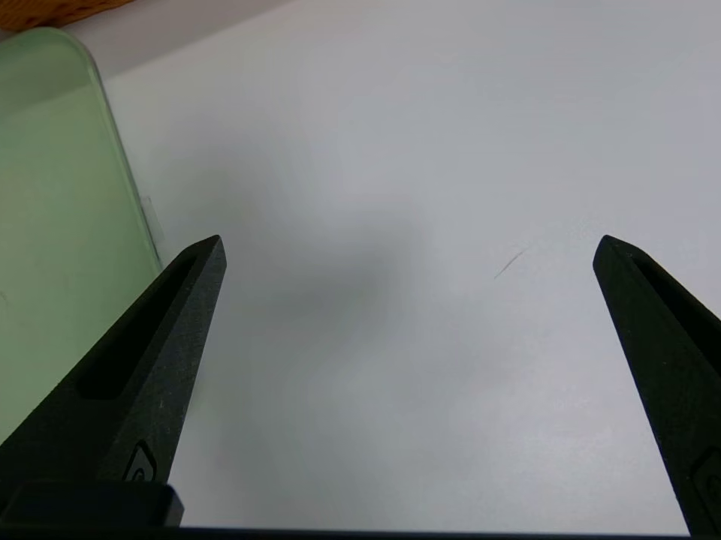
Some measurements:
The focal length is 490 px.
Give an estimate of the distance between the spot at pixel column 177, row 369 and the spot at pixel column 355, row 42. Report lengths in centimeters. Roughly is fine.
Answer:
28 cm.
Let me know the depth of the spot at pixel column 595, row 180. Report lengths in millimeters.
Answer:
289 mm.
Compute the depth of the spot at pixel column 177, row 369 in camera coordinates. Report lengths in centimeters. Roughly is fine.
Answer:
9 cm.
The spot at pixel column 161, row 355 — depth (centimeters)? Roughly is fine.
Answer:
8 cm.
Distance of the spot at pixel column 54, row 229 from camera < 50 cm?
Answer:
Yes.
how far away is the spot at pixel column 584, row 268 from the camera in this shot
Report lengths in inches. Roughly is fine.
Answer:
11 in.
